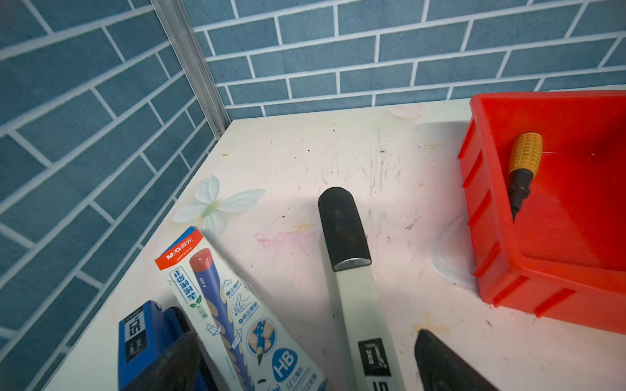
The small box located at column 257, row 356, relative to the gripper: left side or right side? Left.
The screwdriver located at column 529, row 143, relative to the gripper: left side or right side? Right.
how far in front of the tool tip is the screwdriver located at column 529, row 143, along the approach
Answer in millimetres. Around 151 millimetres.
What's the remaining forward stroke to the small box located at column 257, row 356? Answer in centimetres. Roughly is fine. Around 3 centimetres.
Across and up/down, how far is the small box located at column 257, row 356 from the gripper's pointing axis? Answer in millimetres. 33 millimetres left; 66 millimetres down.
